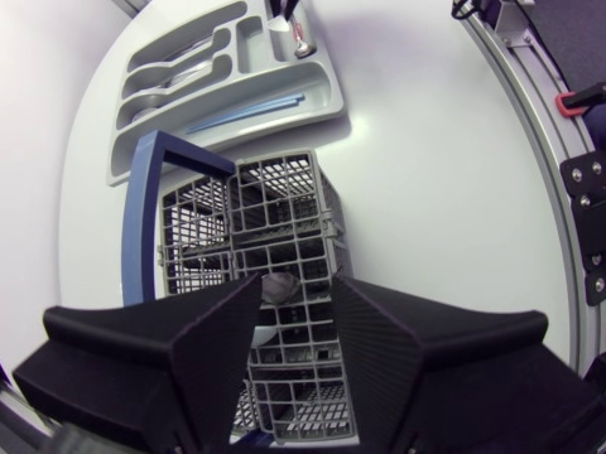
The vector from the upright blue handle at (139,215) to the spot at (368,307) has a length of 10.6 centimetres.
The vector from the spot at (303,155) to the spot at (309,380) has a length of 16.1 centimetres.
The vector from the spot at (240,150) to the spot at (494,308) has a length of 36.0 centimetres.
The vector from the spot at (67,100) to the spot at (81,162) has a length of 27.1 centimetres.
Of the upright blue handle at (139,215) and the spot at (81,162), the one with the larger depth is the spot at (81,162).
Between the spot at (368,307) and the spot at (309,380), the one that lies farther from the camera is the spot at (309,380).
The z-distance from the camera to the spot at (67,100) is 54.1 centimetres.
